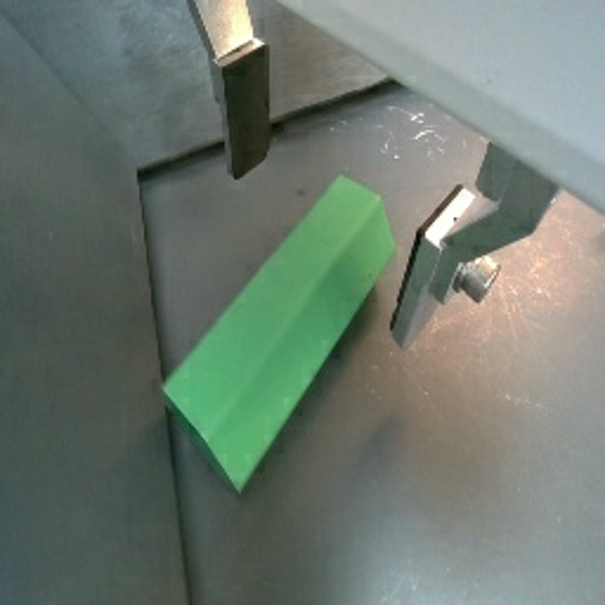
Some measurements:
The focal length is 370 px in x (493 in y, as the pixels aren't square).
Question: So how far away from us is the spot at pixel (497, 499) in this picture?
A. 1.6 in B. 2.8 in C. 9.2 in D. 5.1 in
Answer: D

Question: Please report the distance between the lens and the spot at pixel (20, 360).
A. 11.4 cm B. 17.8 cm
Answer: A

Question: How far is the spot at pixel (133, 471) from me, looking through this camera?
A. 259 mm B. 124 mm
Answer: B

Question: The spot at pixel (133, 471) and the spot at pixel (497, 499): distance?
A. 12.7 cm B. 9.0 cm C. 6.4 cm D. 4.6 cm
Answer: A

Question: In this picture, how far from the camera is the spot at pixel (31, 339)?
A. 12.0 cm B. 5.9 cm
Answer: A

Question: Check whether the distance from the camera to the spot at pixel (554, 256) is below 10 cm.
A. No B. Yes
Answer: A

